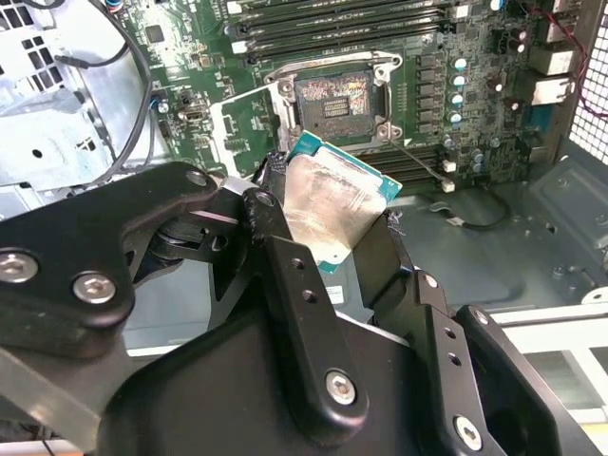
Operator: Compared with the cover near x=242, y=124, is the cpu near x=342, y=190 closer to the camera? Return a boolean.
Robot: True
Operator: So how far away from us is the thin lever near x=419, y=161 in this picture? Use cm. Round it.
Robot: Roughly 32 centimetres.
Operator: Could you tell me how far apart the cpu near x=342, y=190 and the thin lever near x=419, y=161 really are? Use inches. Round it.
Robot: Roughly 8 inches.
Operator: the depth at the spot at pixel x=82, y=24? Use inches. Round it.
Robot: Roughly 11 inches.
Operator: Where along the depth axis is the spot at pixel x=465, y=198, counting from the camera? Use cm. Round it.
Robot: Roughly 33 centimetres.
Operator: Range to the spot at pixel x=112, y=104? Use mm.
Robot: Roughly 307 millimetres.
